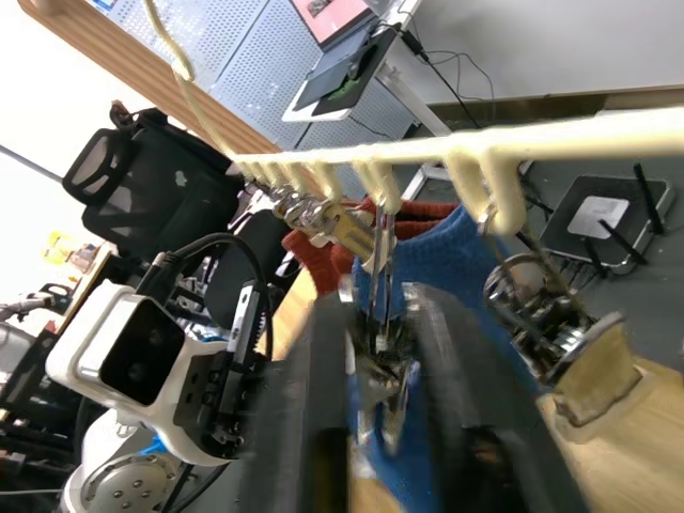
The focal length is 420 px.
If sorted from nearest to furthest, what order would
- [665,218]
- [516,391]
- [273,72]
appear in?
[516,391] < [665,218] < [273,72]

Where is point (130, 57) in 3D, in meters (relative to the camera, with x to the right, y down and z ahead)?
(-0.227, -0.212, 0.442)

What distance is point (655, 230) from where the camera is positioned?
3.163 ft

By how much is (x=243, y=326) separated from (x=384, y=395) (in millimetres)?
149

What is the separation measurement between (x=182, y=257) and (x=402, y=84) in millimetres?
1057

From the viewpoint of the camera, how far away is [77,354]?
0.185 m

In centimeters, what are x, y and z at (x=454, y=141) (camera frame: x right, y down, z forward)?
(2.3, -2.4, 8.8)

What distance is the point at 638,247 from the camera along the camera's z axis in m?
0.966

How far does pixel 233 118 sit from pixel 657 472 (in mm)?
502

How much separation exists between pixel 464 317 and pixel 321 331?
1.09 inches

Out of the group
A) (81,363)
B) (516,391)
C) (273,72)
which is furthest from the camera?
(273,72)

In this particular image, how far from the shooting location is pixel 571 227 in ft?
3.511

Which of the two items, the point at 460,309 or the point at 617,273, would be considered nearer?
the point at 460,309

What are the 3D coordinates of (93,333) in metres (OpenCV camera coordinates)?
(-0.113, 0.035, 0.188)

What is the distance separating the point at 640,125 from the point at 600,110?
1.390m

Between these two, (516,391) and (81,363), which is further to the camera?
(81,363)

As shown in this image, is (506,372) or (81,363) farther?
(81,363)

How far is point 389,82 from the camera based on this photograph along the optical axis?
113.2cm

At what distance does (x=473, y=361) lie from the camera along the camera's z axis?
0.231 feet

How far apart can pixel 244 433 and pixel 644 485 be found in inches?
9.36

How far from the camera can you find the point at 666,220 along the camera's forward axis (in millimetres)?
968

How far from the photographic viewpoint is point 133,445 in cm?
26.7

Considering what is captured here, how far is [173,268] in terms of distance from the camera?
228 mm
